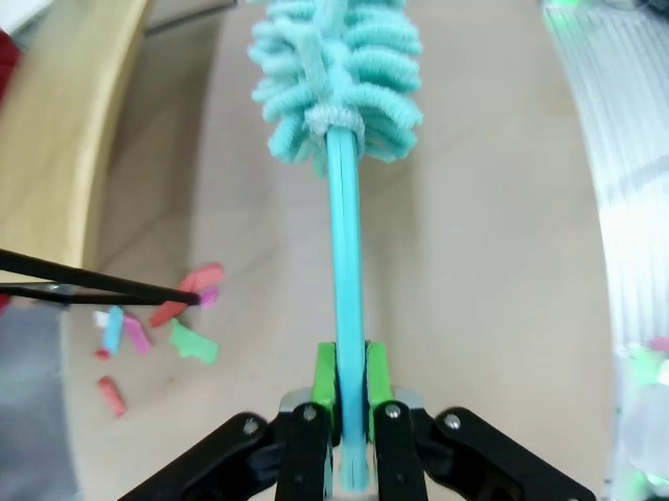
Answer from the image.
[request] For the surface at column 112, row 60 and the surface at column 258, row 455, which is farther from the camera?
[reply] The surface at column 112, row 60.
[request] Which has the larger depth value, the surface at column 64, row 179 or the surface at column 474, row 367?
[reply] The surface at column 474, row 367.
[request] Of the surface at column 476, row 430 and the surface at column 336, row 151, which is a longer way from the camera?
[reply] The surface at column 336, row 151.
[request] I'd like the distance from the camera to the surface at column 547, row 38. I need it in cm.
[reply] ~35 centimetres.
